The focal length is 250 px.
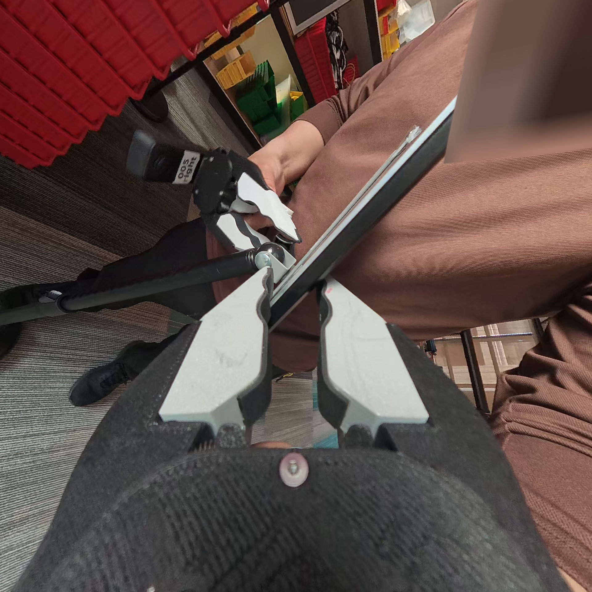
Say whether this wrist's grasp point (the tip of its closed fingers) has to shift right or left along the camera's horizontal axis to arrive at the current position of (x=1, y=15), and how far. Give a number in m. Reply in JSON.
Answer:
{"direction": "left", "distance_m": 0.582}

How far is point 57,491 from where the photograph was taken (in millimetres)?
788

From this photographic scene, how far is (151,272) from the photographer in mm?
570

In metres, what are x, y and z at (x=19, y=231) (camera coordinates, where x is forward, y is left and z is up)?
(0.796, 0.886, 0.207)

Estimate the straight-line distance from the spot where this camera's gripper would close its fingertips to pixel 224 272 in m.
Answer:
0.134

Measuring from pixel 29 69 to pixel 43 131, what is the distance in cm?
17.9

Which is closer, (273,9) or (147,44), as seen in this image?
(147,44)

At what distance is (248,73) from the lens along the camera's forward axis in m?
1.745

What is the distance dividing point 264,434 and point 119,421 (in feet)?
6.518

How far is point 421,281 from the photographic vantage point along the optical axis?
26.6cm

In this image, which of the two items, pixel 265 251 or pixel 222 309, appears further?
pixel 265 251

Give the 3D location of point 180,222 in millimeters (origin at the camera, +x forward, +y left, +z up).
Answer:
(1385, 644, 408)

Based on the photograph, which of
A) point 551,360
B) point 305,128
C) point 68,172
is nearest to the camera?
point 551,360

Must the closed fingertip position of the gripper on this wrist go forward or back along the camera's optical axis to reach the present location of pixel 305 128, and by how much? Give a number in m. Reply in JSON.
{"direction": "forward", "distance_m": 0.250}

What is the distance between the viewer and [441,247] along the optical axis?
0.815ft

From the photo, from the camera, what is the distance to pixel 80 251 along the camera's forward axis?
0.936m

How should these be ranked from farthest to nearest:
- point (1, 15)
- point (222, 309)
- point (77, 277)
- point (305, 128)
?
point (77, 277)
point (1, 15)
point (305, 128)
point (222, 309)

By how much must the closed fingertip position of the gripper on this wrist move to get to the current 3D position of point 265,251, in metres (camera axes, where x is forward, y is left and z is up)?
(0.084, 0.029, 0.028)

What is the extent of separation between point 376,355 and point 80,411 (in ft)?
3.853

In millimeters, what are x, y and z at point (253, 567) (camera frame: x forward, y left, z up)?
(39, 7, -42)

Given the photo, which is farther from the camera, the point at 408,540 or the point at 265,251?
the point at 265,251

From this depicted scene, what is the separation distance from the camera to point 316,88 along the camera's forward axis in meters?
1.747

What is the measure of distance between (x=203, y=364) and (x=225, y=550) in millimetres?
45

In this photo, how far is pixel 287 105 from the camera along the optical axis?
2.079m

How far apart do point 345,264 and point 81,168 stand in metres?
1.229

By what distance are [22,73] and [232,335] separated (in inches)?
37.16

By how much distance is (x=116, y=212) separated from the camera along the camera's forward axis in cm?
108.0
